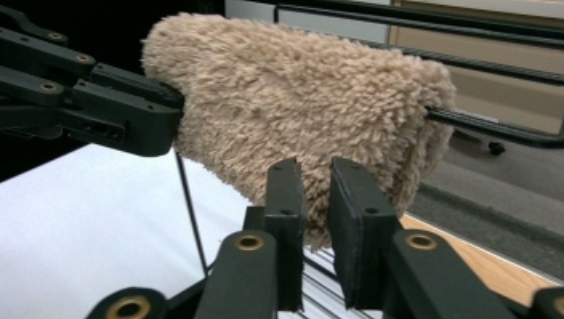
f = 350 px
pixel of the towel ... 298,108
